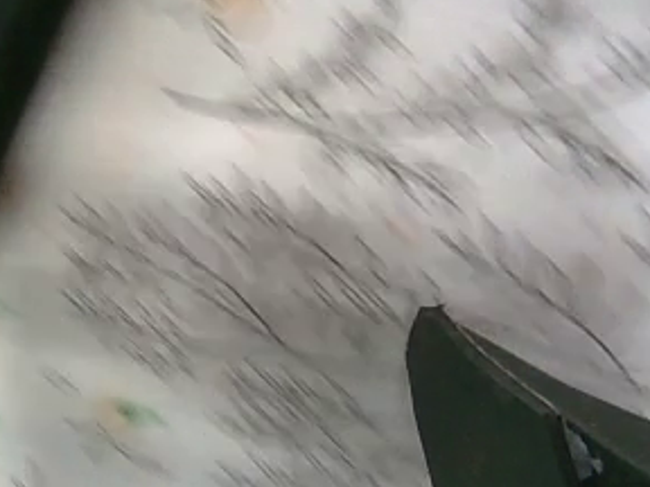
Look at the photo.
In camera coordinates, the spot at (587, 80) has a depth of 5.5 inches.
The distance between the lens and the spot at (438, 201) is 5.9 inches.
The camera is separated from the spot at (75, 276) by 6.8 inches.
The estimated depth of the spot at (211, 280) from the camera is 6.5 inches.
